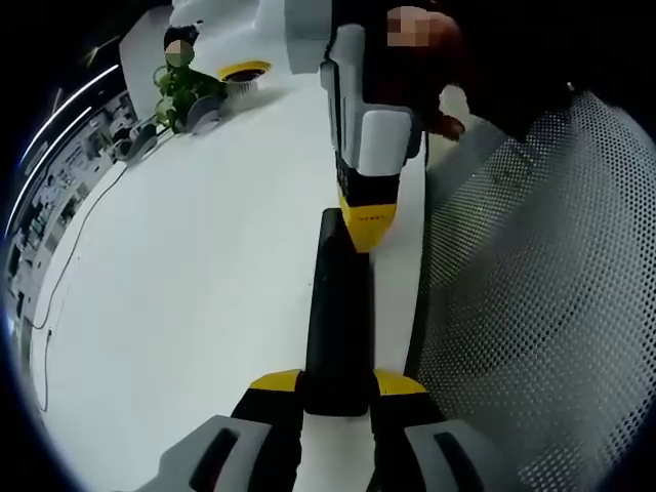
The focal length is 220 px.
Query: Give the depth of the white table near 195,308 relative to the camera. A rough figure will do. Tell me briefly.
Result: Around 0.15 m.
Query: closer one? the long black remote near 336,308 / the point at 205,201
Answer in a sentence.
Result: The long black remote near 336,308 sits closer.
Query: What is the depth separation between the point at 350,432 and the point at 167,235, the farther of the two? A rough figure will do. Tell me briefly.
Result: Roughly 0.09 m farther from the camera.
Query: From this vantage point, how far off is the point at 276,251? A rough figure will do. Tell me briefly.
Result: Close to 0.17 m.
